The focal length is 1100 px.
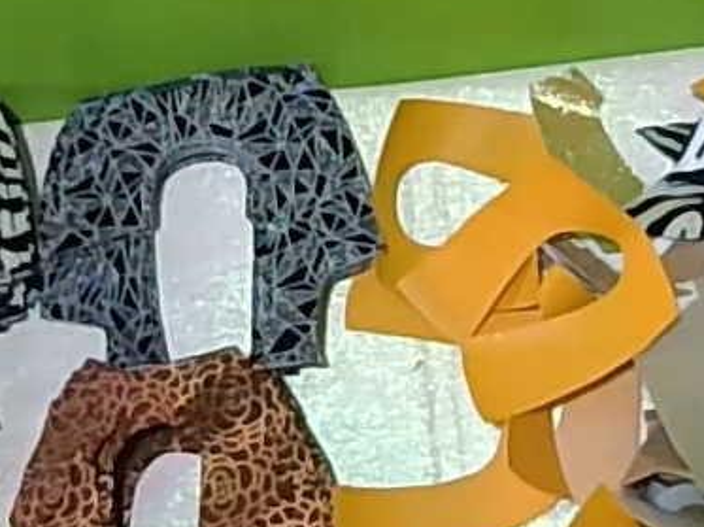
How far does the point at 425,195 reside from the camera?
670mm

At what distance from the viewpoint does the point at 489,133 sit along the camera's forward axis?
2.181 ft

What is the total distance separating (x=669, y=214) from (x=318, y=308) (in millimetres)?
210

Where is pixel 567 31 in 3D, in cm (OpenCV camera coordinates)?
(13.3, -14.4, 67.0)

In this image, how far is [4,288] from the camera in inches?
25.60

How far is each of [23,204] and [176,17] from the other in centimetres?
14.2

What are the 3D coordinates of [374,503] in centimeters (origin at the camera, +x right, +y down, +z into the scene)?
(1.3, 13.3, 61.3)

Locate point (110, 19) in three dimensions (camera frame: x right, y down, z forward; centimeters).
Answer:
(-13.7, -13.9, 64.3)

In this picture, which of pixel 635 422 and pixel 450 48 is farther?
pixel 450 48

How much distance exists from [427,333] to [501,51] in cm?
18.4

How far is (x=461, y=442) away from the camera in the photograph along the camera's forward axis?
0.619 metres

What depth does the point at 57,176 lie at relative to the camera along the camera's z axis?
68.1cm

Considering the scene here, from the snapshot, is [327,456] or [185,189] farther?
[185,189]

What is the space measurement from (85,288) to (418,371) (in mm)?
200

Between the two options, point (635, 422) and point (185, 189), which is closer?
point (635, 422)

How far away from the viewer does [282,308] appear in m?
0.622

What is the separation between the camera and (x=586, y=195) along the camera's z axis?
597 mm

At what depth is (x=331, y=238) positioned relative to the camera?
25.05 inches

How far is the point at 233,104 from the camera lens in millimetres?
671

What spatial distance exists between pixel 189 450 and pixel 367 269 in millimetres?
142

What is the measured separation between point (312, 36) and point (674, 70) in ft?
0.736
